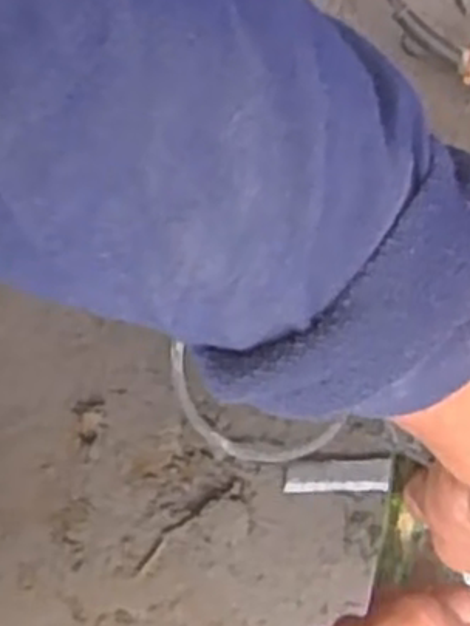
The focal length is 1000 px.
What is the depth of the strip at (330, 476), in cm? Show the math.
Opposite edges: (283, 478), (391, 475)
Actual size ≈ 6.7 cm
Size in pixels = √((391 − 283)² + (478 − 475)²) = 108 px
Distance from the camera = focal length × actual size ÷ size in pixels = 1000 × 6.7 ÷ 108 = 62.0 cm
